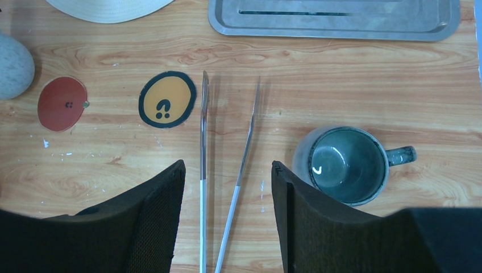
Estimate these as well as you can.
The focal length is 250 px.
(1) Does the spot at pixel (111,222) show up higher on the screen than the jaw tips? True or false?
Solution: False
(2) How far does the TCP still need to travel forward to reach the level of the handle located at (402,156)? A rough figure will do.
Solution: 65 mm
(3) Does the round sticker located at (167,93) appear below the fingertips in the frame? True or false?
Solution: False
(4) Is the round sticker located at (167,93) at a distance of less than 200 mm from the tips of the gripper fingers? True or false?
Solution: False
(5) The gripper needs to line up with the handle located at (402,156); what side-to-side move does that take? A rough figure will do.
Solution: Right by 175 mm
